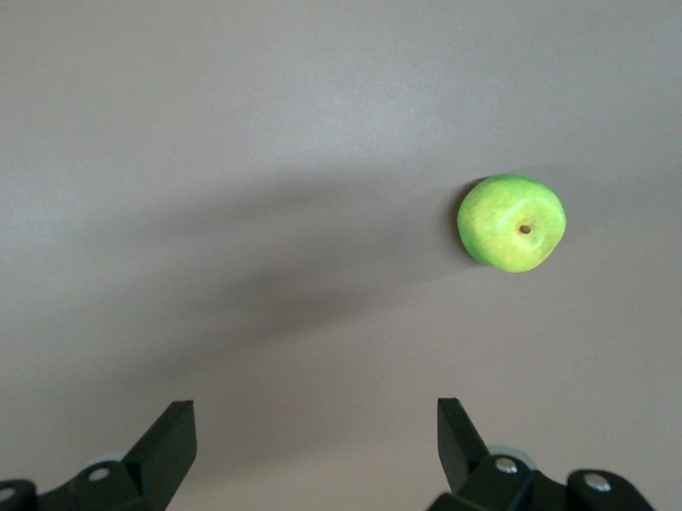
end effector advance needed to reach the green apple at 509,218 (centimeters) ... 16.2
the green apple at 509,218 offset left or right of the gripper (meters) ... 0.141 to the right
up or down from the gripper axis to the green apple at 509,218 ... up
